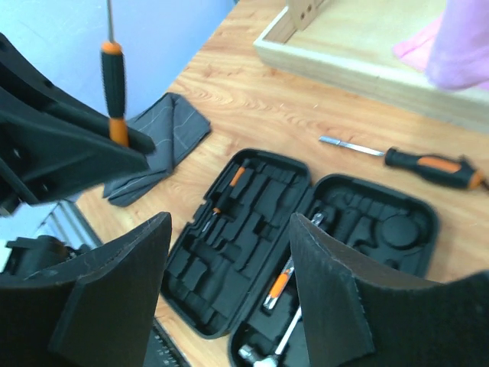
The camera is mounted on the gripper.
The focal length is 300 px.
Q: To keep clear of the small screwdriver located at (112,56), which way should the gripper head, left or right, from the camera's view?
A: Right.
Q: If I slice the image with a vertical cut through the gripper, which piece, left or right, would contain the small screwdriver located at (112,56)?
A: Left.
